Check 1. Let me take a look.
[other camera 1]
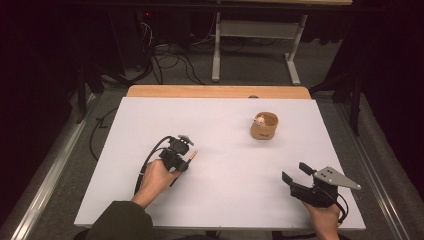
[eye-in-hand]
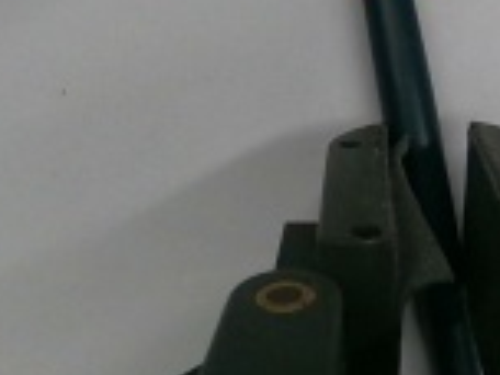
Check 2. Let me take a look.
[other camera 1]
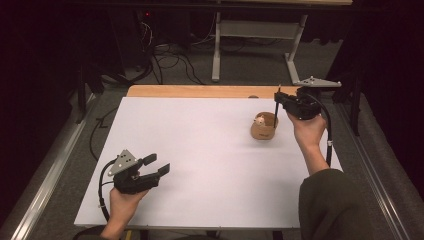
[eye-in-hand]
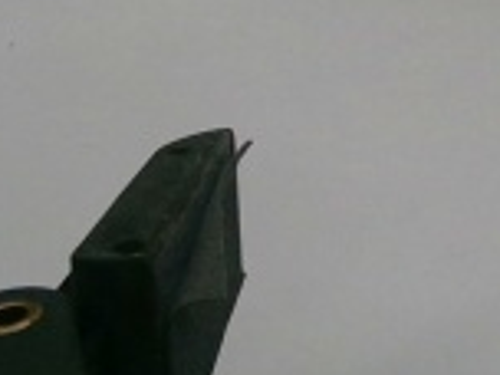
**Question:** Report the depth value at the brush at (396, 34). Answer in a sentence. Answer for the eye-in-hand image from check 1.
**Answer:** From the look of it, the brush at (396, 34) is 4.1 in from the camera.

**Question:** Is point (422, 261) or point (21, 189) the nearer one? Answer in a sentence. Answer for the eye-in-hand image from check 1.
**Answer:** Between point (422, 261) and point (21, 189), the one closer to the camera is point (422, 261).

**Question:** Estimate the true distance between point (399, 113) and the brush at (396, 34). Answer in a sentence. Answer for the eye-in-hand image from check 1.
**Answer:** Going straight from point (399, 113) to the brush at (396, 34) covers 0.6 in.

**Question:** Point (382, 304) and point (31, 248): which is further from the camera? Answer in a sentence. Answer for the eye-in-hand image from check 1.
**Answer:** Of point (382, 304) and point (31, 248), the one sitting further away is point (31, 248).

